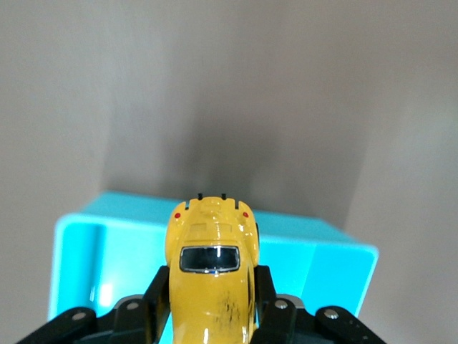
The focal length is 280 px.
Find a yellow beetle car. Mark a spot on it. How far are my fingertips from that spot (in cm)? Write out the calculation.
Where the fingertips would meet: pixel (213, 280), depth ≈ 16.4 cm
Yellow beetle car: pixel (212, 240), depth ≈ 12.4 cm
Forward = object depth - fingertip depth = 12.4 - 16.4 = -4.0 cm
Right of the fingertips ≈ 0.2 cm
Down from the fingertips ≈ -3.3 cm
Total distance = √(forward² + right² + down²) = √((-4.0)² + 0.2² + (-3.3)²) = 5.2 cm
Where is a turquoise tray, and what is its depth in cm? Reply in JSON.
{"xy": [109, 257], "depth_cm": 33.3}
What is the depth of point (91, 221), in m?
0.222
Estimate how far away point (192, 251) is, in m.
0.123
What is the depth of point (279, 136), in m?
0.348
